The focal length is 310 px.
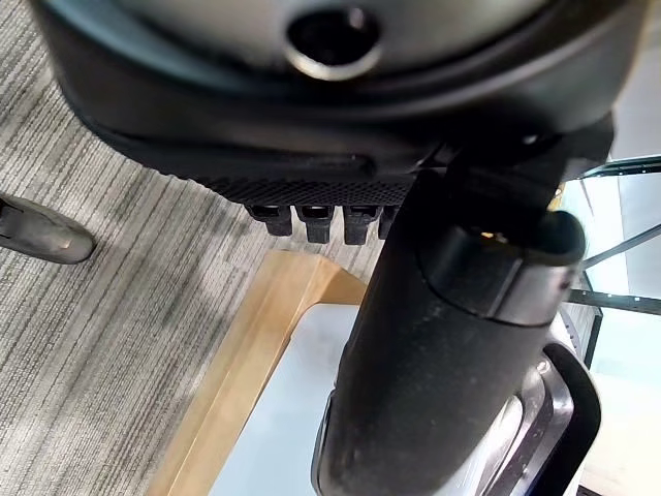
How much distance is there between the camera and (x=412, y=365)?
6.7 centimetres

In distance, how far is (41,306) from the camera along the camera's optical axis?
0.406 meters

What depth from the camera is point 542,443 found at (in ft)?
1.057

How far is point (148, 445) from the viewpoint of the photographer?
49.8 centimetres

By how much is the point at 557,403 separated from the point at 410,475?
32.9 centimetres

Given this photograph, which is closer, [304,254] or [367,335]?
[367,335]

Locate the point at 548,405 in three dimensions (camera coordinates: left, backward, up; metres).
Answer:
(-0.209, -0.325, -0.150)

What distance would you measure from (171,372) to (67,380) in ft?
0.427

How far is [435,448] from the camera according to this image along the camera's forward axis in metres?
0.075

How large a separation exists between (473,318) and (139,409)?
59.1 cm

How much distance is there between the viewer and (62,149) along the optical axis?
0.397 metres

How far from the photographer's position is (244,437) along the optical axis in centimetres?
39.8

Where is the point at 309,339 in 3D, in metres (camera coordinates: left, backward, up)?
(0.049, -0.402, -0.102)

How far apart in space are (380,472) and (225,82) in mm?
91

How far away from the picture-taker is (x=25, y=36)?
0.360 metres

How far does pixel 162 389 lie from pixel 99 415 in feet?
0.277

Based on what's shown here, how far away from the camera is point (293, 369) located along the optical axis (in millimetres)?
392

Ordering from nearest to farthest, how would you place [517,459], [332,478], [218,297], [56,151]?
[332,478], [517,459], [56,151], [218,297]

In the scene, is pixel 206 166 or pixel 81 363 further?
pixel 81 363

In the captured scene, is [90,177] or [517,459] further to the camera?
[90,177]

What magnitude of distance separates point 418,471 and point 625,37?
9.2 cm

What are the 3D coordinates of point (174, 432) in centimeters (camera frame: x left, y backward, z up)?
(28.8, -51.7, -28.5)

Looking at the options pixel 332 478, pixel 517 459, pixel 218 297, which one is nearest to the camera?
pixel 332 478
